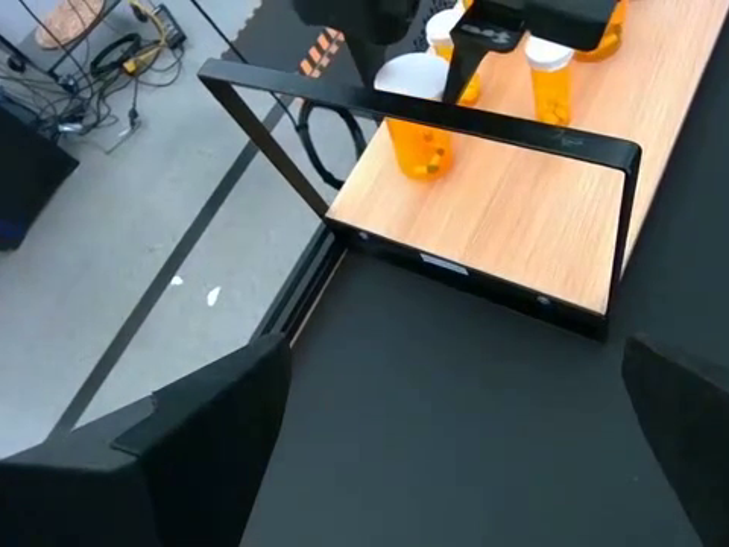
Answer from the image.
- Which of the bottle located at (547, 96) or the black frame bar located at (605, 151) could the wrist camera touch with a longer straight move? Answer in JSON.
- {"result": "the bottle"}
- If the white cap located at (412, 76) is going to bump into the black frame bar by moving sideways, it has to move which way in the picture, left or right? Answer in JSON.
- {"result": "right"}
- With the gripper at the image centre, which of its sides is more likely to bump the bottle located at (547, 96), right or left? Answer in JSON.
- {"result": "right"}
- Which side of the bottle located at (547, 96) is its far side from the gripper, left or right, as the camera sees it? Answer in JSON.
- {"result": "right"}
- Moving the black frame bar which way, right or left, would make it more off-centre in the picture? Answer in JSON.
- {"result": "right"}
